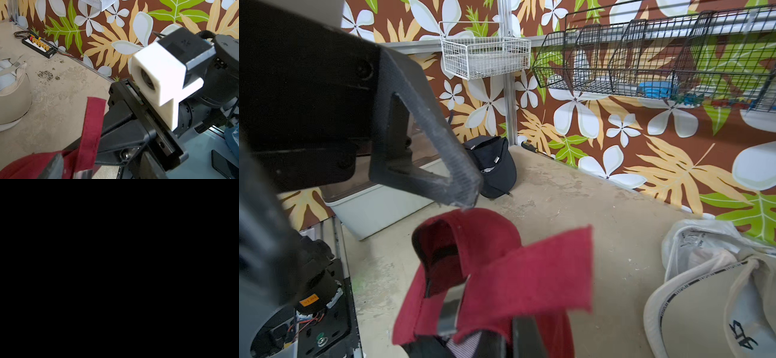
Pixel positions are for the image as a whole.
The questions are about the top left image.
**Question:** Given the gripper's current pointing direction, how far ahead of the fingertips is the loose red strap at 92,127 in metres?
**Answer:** About 0.028 meters

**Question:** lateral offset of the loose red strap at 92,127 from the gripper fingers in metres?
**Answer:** Left 0.009 meters

